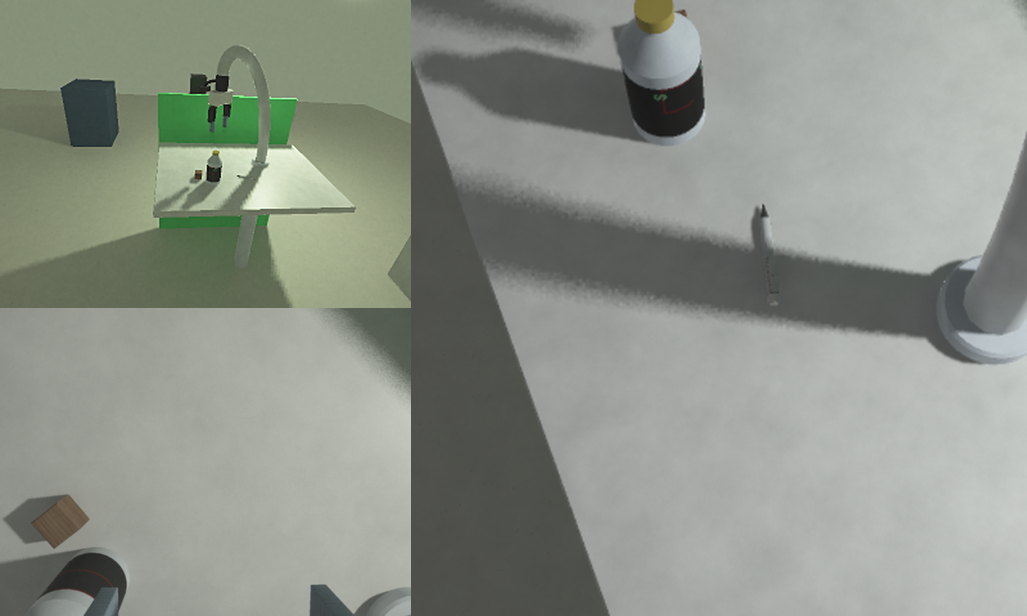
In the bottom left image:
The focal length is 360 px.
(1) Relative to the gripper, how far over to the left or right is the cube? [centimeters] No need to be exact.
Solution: 13 left
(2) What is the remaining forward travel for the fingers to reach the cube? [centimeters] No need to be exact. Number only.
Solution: 17
